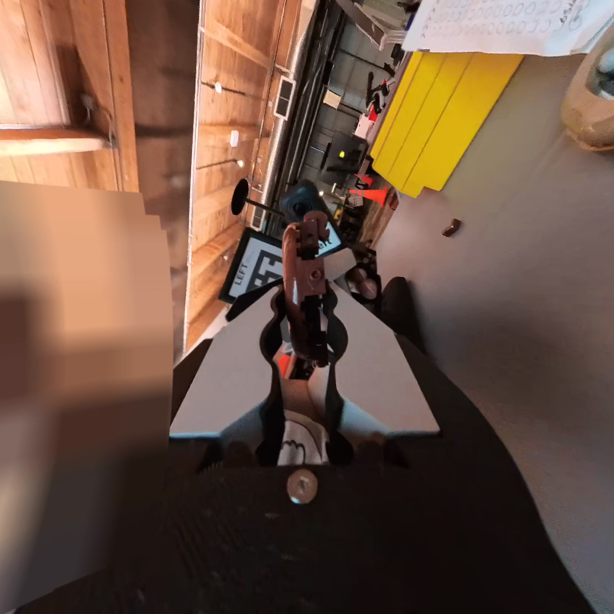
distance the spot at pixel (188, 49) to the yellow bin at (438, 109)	2994 millimetres
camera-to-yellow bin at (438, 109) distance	301 millimetres
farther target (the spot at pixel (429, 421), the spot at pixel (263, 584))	the spot at pixel (429, 421)
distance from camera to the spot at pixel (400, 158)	331 millimetres
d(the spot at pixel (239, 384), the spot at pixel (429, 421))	53 millimetres
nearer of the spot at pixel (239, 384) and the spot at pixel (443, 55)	the spot at pixel (239, 384)
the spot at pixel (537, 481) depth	110 millimetres
